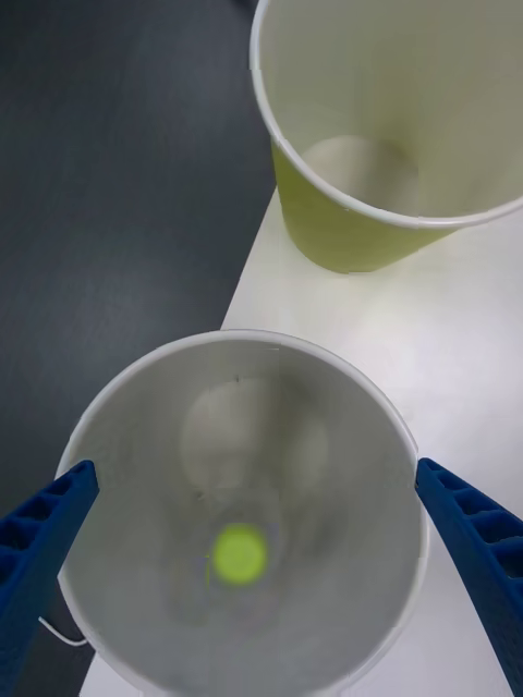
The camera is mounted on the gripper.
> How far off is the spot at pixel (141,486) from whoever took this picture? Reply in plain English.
It's 346 mm away.
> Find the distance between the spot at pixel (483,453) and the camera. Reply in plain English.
It's roughly 457 mm from the lens.
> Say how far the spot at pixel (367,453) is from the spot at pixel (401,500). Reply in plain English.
Around 50 mm, point to point.
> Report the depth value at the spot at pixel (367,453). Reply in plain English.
Maybe 300 mm.
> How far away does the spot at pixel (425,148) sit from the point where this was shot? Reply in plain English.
Estimated at 427 mm.
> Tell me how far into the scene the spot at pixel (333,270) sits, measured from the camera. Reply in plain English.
461 mm or so.
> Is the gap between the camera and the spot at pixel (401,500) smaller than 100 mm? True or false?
false
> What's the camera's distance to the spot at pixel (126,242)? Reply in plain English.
I'd say 984 mm.
